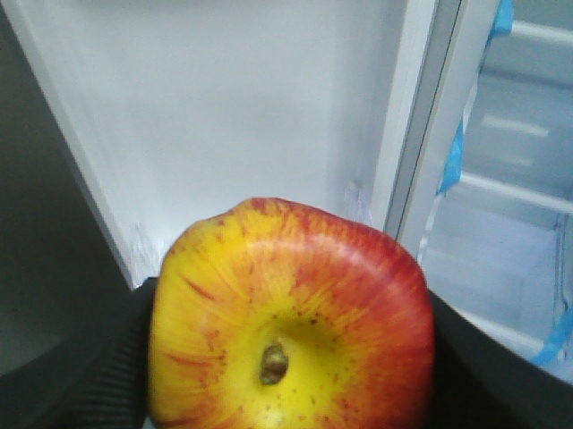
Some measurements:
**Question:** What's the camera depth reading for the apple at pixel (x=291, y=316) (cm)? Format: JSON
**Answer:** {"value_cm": 9.5}

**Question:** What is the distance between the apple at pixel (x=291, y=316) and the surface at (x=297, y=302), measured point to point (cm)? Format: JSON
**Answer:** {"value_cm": 0.3}

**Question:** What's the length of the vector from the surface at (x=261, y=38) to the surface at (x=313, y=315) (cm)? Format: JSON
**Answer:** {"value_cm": 34.4}

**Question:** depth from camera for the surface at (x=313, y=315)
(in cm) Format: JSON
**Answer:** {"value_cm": 9.4}

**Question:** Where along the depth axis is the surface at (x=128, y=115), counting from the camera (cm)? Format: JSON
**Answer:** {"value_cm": 42.1}

